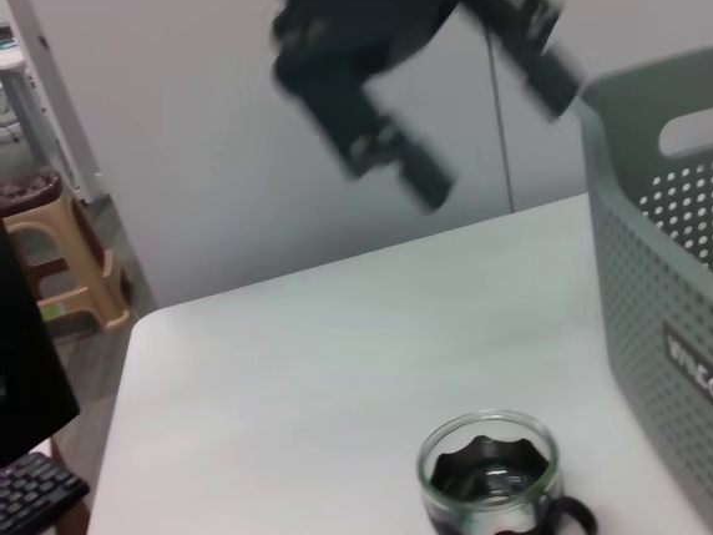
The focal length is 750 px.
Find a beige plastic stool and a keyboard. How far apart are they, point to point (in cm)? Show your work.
Beige plastic stool: pixel (34, 203), depth ~ 224.9 cm
Keyboard: pixel (40, 490), depth ~ 81.7 cm
Offset across the image ~ 83.7 cm
Depth offset = 224.9 - 81.7 = 143.2 cm
Distance = sqrt(offset across the image**2 + depth offset**2) = sqrt(83.7**2 + 143.2**2) = 165.9 cm
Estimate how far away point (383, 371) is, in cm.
56.3
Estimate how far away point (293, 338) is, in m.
0.63
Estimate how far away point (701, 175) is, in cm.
48.9
